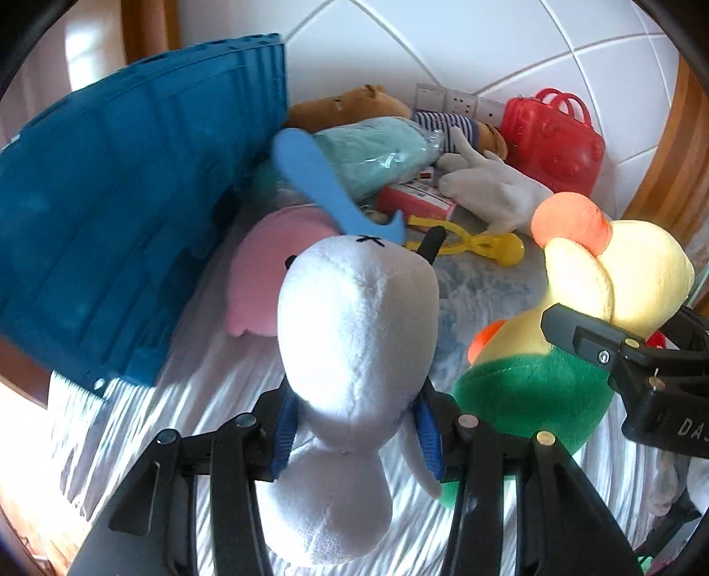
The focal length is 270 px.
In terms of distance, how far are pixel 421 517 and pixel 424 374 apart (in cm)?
21.4

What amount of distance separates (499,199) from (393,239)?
0.191m

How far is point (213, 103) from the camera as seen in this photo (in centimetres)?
21.7

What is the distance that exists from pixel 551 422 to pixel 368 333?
0.093m

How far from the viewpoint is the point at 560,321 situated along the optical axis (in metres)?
0.094

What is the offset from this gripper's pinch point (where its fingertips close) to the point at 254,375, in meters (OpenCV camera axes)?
(-0.111, 0.051, 0.153)

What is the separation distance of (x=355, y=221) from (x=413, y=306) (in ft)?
0.642

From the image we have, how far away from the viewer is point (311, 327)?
0.290ft

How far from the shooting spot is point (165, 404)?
251mm

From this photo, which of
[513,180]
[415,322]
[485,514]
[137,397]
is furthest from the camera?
[513,180]

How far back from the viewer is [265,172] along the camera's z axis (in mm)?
338

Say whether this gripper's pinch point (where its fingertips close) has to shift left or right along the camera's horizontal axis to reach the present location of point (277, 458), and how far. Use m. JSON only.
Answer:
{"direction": "left", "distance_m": 0.023}

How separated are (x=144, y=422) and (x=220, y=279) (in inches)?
8.88

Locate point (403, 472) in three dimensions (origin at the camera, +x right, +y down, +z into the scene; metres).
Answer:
(0.048, 0.170, 0.227)

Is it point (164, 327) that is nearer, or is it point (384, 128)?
point (164, 327)

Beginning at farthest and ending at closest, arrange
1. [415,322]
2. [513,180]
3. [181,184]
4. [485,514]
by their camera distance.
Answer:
[513,180], [181,184], [415,322], [485,514]

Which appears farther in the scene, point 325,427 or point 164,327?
point 164,327

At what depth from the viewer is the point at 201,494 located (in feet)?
0.643

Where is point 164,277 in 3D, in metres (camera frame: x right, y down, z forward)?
(-0.183, -0.022, 0.218)

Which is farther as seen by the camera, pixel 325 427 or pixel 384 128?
pixel 384 128

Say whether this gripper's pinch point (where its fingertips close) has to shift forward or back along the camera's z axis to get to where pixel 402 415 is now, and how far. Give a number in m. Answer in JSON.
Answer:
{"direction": "back", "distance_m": 0.034}

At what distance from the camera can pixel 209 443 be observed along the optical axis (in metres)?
0.072

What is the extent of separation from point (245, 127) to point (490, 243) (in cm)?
39.5

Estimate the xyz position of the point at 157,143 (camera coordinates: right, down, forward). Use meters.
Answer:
(-0.171, -0.136, 0.163)

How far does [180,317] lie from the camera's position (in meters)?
0.319

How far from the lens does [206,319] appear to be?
1.050ft

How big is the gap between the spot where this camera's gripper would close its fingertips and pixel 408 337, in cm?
5.0
